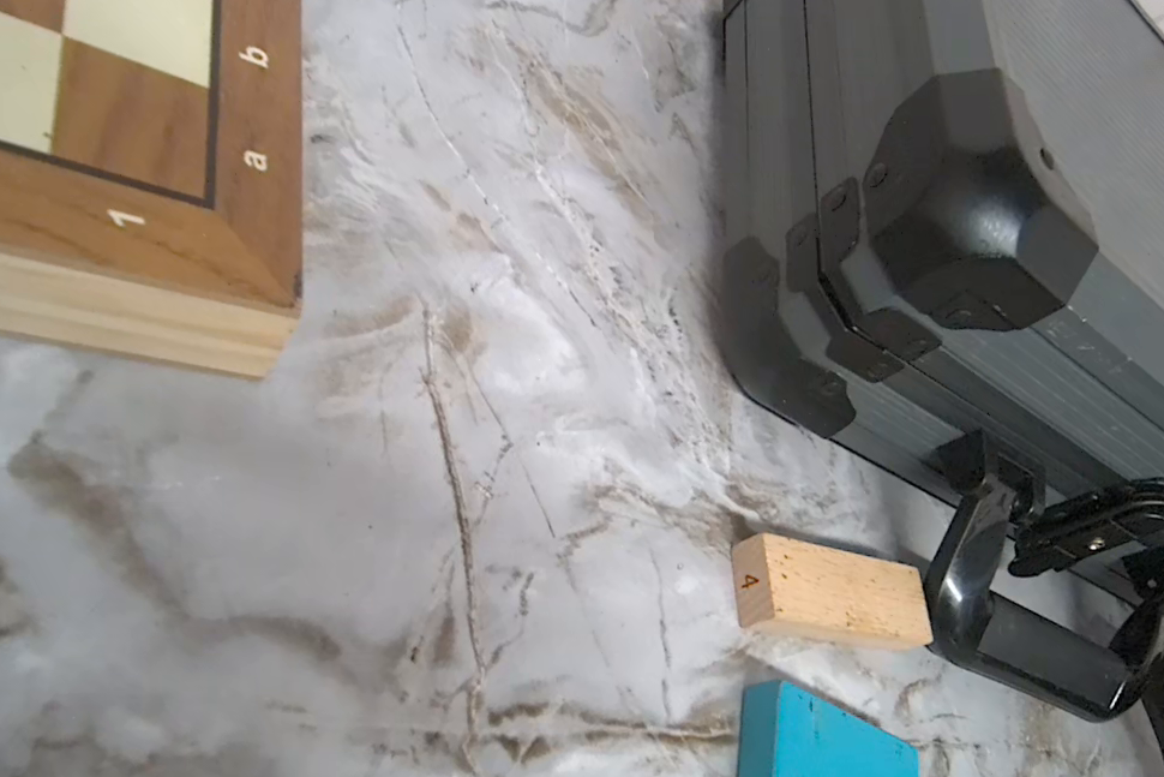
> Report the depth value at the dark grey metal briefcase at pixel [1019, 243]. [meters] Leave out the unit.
0.207
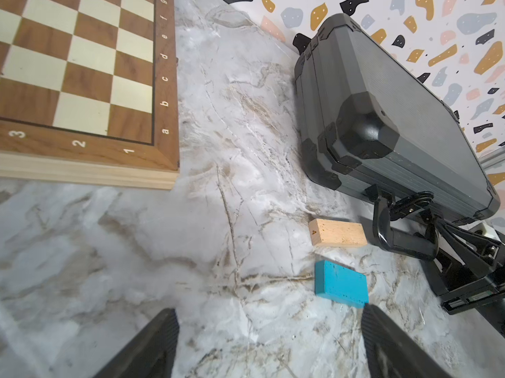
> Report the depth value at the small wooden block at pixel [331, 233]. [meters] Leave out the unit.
0.244
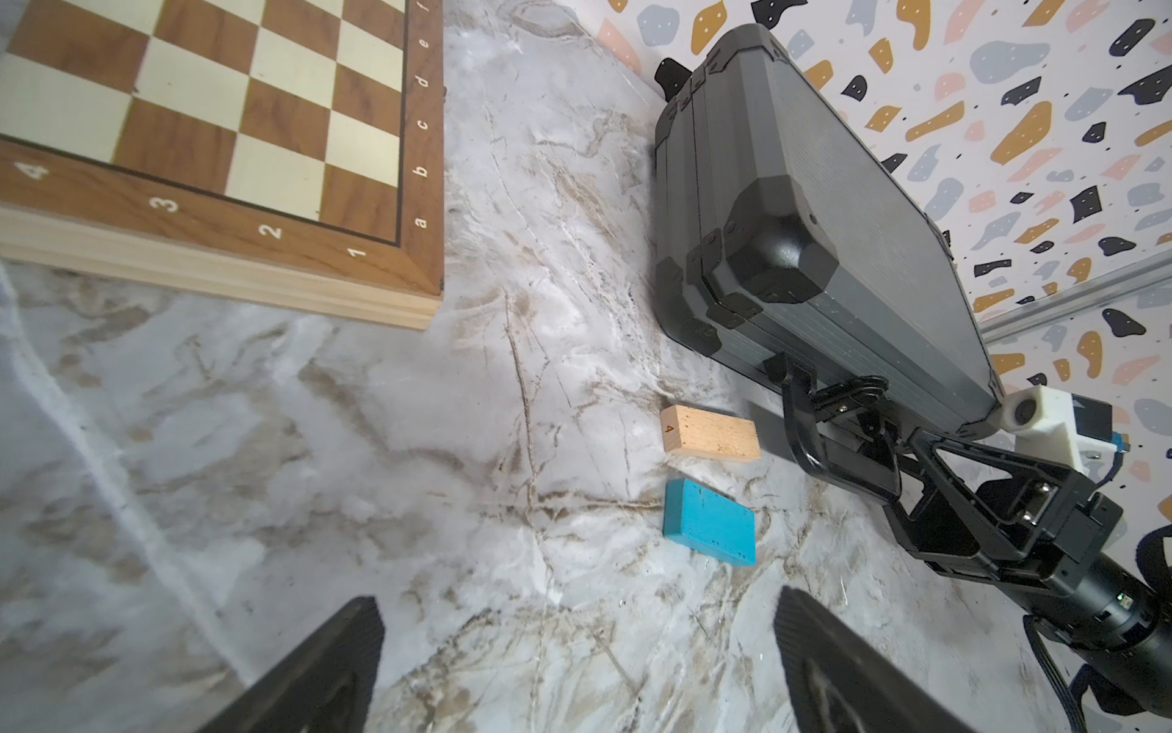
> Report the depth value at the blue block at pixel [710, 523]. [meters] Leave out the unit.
0.227
